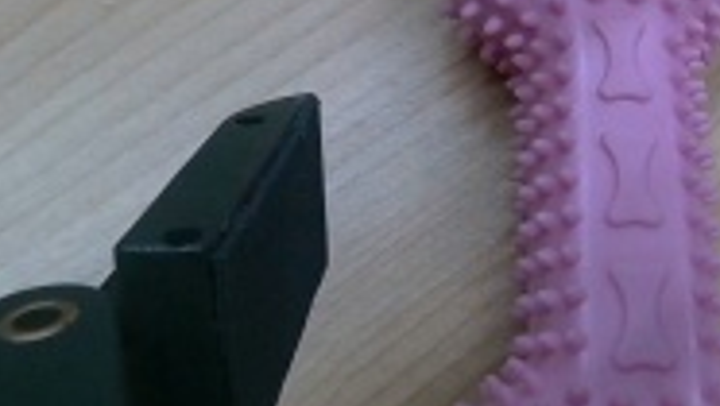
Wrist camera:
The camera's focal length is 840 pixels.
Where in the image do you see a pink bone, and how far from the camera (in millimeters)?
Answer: x=629, y=284, 117 mm
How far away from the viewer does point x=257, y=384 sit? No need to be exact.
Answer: Depth: 82 mm.
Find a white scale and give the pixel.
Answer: I don't see a white scale.
